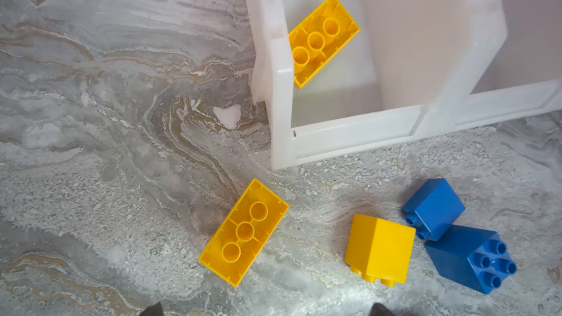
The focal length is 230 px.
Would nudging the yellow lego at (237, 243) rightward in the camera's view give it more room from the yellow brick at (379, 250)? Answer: no
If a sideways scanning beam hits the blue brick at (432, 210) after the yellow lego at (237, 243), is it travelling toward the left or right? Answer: right
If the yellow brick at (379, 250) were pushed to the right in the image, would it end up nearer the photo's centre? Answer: no
